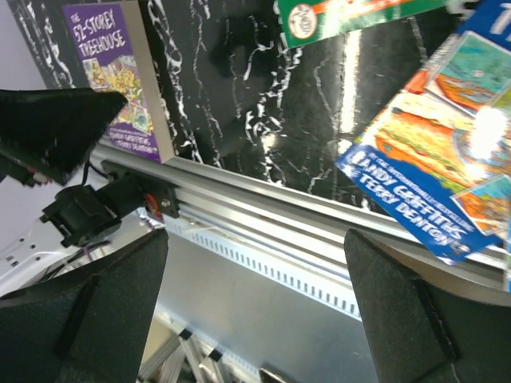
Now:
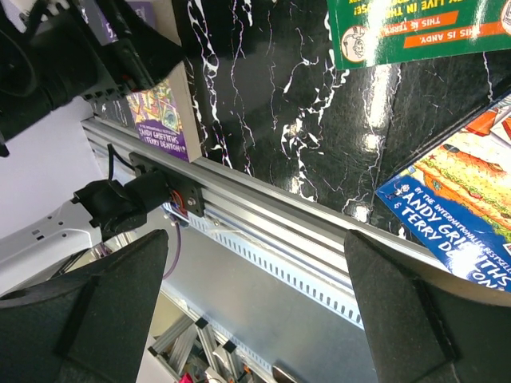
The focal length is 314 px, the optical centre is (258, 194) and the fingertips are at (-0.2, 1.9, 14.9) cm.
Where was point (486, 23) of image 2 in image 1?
out of view
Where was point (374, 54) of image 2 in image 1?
[319, 29]
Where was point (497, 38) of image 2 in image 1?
[419, 2]
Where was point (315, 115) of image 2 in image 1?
[275, 98]
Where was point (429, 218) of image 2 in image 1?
[386, 182]
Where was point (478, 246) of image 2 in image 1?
[431, 202]
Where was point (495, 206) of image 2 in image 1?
[440, 160]
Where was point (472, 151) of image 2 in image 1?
[413, 110]
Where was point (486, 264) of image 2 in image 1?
[440, 220]
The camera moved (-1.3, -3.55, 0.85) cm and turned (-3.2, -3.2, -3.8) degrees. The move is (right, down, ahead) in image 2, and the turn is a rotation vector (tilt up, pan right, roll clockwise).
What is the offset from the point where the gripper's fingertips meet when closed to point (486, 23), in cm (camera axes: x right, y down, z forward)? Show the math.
In image 1: out of view, so can't triangulate
Depth ≈ 16.4 cm
Right of the camera ≈ 12.1 cm
Down from the camera ≈ -9.1 cm
Offset = (right, down, depth) - fingertips = (12.1, -9.1, 16.4) - (-0.2, 1.9, 14.9) = (12.3, -11.0, 1.5) cm
Is that point where the fingertips would close? no
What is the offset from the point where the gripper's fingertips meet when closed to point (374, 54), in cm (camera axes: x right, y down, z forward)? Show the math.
In image 1: (319, 29)
Lens distortion: small
Corrected for the turn = (319, 29) rotated by (3.2, 3.2, 3.8) degrees = (352, 9)
Disparity in y = 9 - 54 = -45 px
Pixels from centre = 9 - 194 = -185 px
Depth = (focal length · move down - pixels from centre · move ahead) / disparity = (314 · (-3.55) - (-185) · 0.85) / (-45) = (-1114.7 - (-157.25)) / (-45) = -957.45 / (-45) = 21.3 cm
Right of the camera ≈ 7.9 cm
Down from the camera ≈ -9.6 cm
Offset = (right, down, depth) - fingertips = (7.9, -9.6, 21.3) - (-0.2, 1.9, 14.9) = (8.1, -11.5, 6.4) cm
Is that point where the fingertips would close? no
